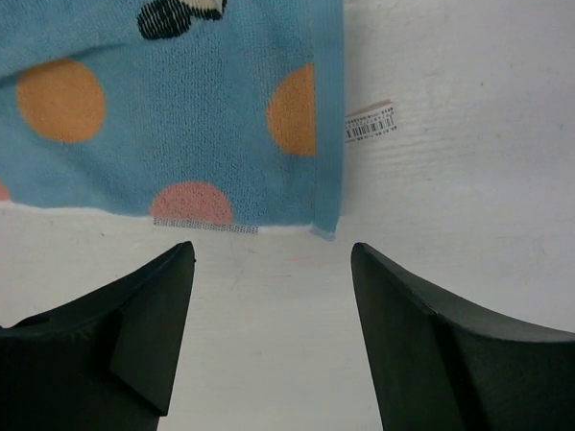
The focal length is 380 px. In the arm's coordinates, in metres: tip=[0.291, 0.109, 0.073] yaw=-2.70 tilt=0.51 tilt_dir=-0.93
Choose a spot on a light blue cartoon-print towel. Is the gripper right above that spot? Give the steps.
Light blue cartoon-print towel: at (175, 95)
Going straight down, the gripper lands at: (284, 199)
Error right in the image ≈ -0.056 m
Error up in the image ≈ 0.054 m
Image right, in the arm's axes = (cos(yaw), sin(yaw)) = (cos(-2.70), sin(-2.70)) = (-0.904, -0.427)
Image up, in the arm's axes = (-sin(yaw), cos(yaw)) = (0.427, -0.904)
Move = error right · image right + error up · image up = -0.056 · (-0.904, -0.427) + 0.054 · (0.427, -0.904) = (0.074, -0.025) m
Goal = tip + move = (0.291, 0.109) + (0.074, -0.025) = (0.365, 0.084) m
Distance to move = √(0.074² + (-0.025)²) = 0.078 m
Lined up (within 0.02 m)? 0.078 ≥ 0.02, so no
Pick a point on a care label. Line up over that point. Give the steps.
Care label: at (373, 121)
Going straight down, the gripper lands at: (284, 199)
Error right in the image ≈ 0.042 m
Error up in the image ≈ 0.043 m
Image right, in the arm's axes = (cos(yaw), sin(yaw)) = (cos(-2.70), sin(-2.70)) = (-0.904, -0.427)
Image up, in the arm's axes = (-sin(yaw), cos(yaw)) = (0.427, -0.904)
Move = error right · image right + error up · image up = 0.042 · (-0.904, -0.427) + 0.043 · (0.427, -0.904) = (-0.020, -0.057) m
Goal = tip + move = (0.291, 0.109) + (-0.020, -0.057) = (0.271, 0.052) m
Distance to move = √((-0.020)² + (-0.057)²) = 0.060 m
Already lined up (within 0.02 m)? 0.060 ≥ 0.02, so no
